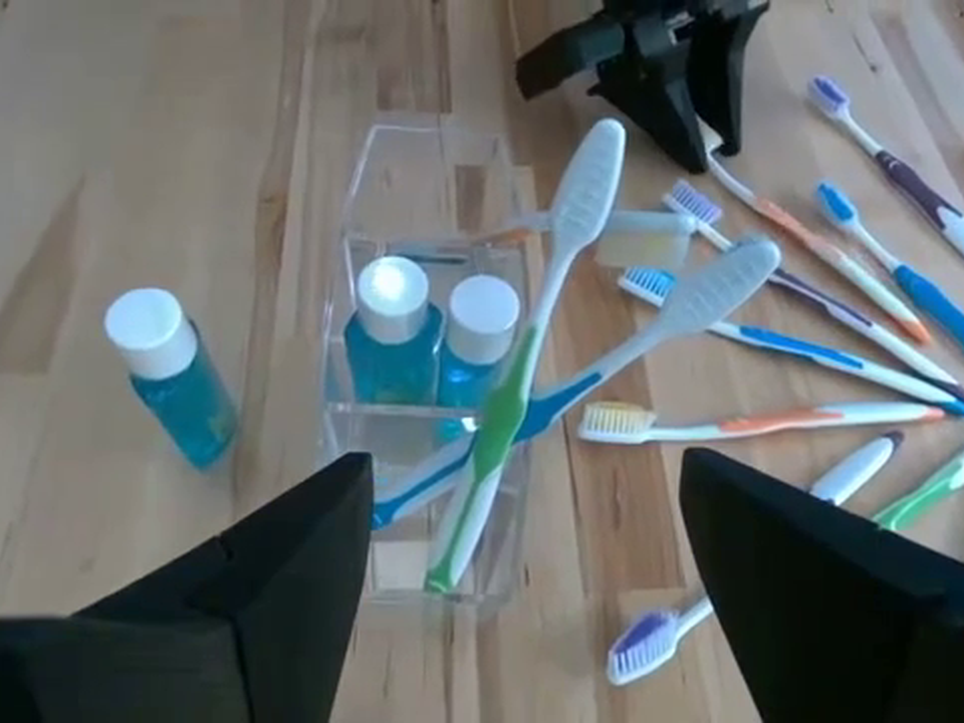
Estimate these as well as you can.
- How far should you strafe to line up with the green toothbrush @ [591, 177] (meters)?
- The arm's lateral step to align the jaws with the green toothbrush @ [591, 177] is 0.017 m right.
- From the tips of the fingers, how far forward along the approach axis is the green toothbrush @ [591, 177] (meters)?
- The approach depth from the fingertips to the green toothbrush @ [591, 177] is about 0.068 m.
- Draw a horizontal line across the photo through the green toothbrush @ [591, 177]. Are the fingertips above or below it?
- In the photo, the fingertips are below the green toothbrush @ [591, 177].
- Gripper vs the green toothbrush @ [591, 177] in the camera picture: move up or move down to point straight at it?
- In the wrist camera image, pointing straight at the green toothbrush @ [591, 177] requires the gripper to move up.
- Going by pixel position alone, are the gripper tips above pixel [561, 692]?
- Yes.
